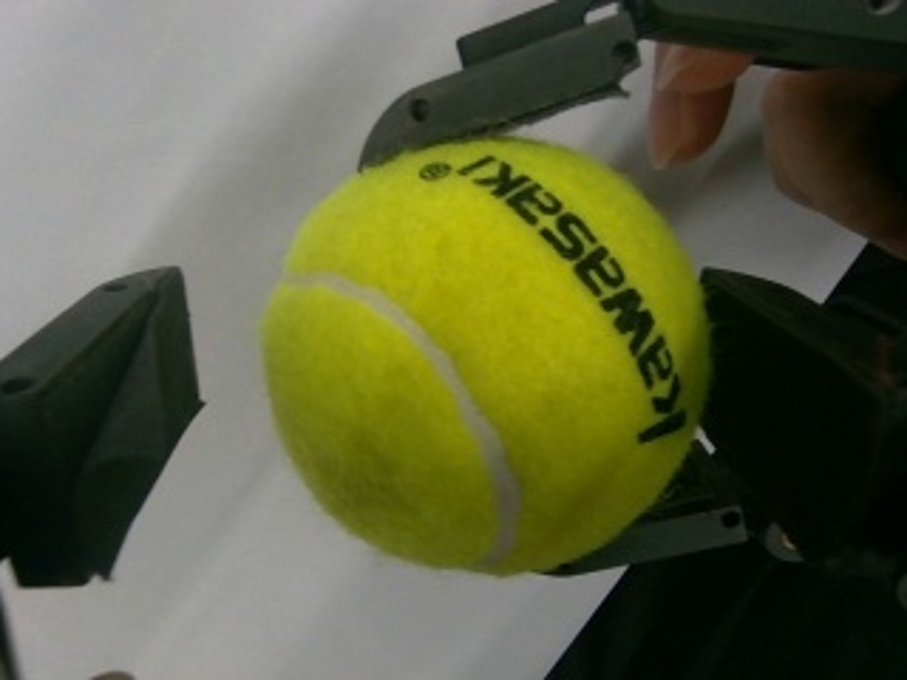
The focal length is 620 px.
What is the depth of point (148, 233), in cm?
17.0
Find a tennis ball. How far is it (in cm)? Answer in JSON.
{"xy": [483, 327], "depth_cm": 8.3}
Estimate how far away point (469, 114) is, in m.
0.092
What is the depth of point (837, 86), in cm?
13.2
